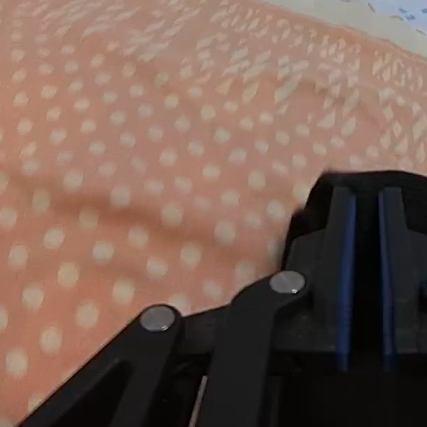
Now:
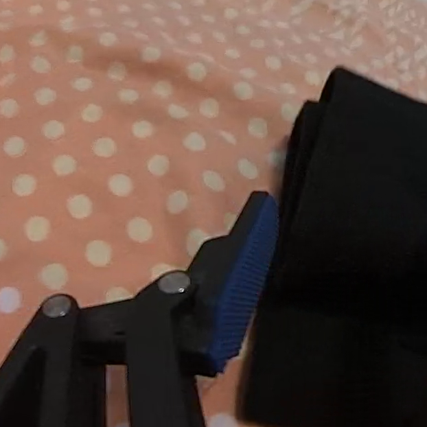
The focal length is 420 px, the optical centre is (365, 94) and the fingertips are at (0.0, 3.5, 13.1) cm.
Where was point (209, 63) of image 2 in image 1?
[185, 196]
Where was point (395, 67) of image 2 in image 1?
[392, 152]
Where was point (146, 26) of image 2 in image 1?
[114, 150]
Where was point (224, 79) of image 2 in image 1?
[202, 221]
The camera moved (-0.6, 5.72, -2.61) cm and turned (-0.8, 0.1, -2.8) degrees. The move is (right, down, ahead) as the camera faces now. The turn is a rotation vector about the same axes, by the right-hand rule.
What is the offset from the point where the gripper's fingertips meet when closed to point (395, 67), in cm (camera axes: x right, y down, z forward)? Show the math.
In image 1: (392, 152)
Lens distortion: small
With the camera's turn undone = (392, 152) rotated by (0.8, -0.1, 2.8) degrees = (388, 147)
Parallax in y = 147 − 67 = 80 px
Pixels from centre = 147 − 94 = 53 px
Depth = (focal length × move down − pixels from centre × move ahead) / parallax = (420 × 5.72 − 53 × (-2.61)) / 80 = (2402.4 − (-138.33)) / 80 = 2540.73 / 80 = 31.8 cm
Right of the camera = (x − centre x) × depth / focal length = (395 − 365) × 31.8 / 420 = 2.3 cm
Down from the camera = (y − centre y) × depth / focal length = (67 − 94) × 31.8 / 420 = -2.0 cm
Offset = (right, down, depth) − fingertips = (2.3, -2.0, 31.8) − (0.0, 3.5, 13.1) = (2.3, -5.5, 18.7) cm
Between the fingers? no
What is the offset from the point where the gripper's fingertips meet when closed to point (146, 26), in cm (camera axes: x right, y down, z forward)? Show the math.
In image 1: (114, 150)
Lens distortion: too large to triangulate
Depth by eye ≈ 20.8 cm
Right of the camera ≈ -12.1 cm
Down from the camera ≈ -3.8 cm
Offset = (right, down, depth) − fingertips = (-12.1, -3.8, 20.8) − (0.0, 3.5, 13.1) = (-12.1, -7.3, 7.7) cm
Between the fingers? no
